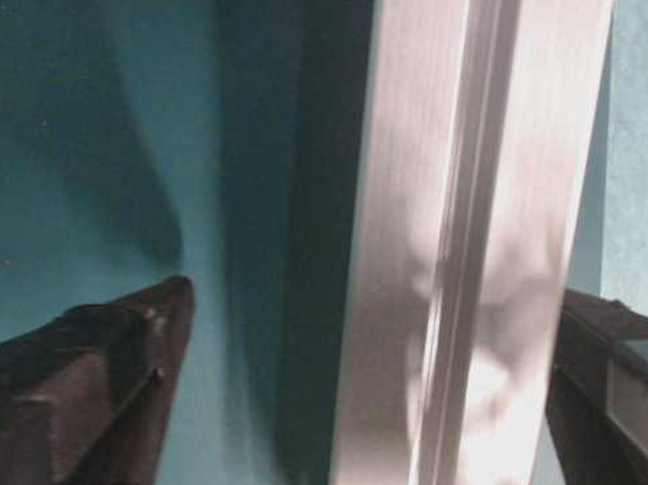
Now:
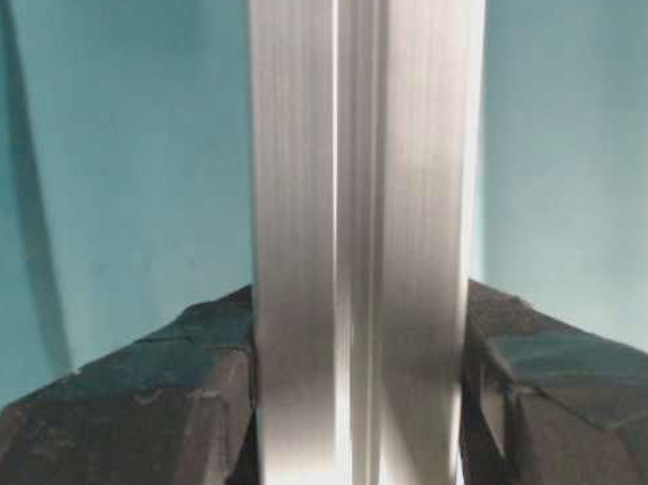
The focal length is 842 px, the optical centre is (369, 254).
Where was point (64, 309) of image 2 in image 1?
out of view
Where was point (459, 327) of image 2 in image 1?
moved
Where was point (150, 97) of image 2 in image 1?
out of view
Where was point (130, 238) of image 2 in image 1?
out of view
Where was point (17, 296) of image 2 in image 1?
out of view
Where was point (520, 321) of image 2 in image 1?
on the gripper
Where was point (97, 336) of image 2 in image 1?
out of view
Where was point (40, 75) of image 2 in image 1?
out of view
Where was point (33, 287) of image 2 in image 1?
out of view
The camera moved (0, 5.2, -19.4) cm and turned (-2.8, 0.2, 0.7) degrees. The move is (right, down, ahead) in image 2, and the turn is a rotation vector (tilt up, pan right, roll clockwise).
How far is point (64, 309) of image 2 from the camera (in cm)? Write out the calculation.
Same point in image 1: out of view, so can't triangulate
Estimated depth ≈ 40.3 cm
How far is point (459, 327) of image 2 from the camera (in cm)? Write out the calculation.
Same point in image 1: it moved, so can't triangulate
Estimated depth ≈ 12.0 cm
